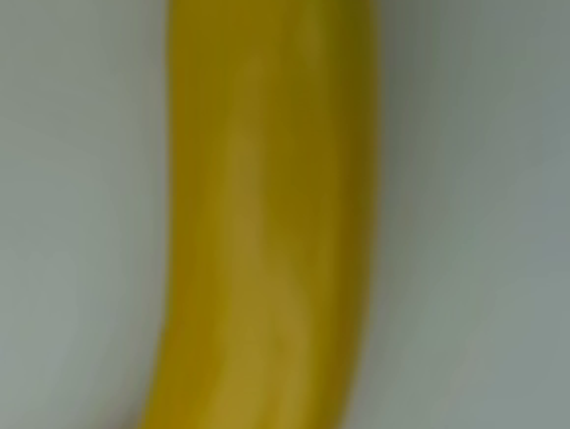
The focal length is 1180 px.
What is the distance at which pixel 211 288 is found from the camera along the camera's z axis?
0.194m

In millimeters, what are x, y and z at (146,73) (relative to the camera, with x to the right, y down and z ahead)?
(-25, -26, 224)

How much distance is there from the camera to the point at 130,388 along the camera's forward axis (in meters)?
0.239

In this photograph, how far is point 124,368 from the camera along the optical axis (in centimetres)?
23.8

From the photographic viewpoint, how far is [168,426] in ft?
0.667

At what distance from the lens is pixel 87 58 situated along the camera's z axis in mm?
223

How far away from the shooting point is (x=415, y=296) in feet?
0.764

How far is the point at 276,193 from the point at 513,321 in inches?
2.74

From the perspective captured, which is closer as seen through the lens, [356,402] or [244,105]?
[244,105]

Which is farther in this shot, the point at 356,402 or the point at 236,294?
the point at 356,402

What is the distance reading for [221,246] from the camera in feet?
0.631

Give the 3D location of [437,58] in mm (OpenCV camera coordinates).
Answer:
(28, -29, 222)

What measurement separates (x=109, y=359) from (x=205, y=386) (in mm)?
45

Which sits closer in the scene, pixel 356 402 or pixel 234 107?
pixel 234 107

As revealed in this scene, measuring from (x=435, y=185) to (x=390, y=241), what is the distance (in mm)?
14

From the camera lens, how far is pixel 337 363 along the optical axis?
0.199m

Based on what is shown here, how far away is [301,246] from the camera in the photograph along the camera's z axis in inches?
7.54

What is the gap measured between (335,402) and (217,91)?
57mm

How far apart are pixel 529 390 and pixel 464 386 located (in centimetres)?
1.3

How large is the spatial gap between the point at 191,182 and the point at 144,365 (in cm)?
5.9

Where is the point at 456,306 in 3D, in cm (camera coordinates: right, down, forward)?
(3.4, 1.8, 23.3)
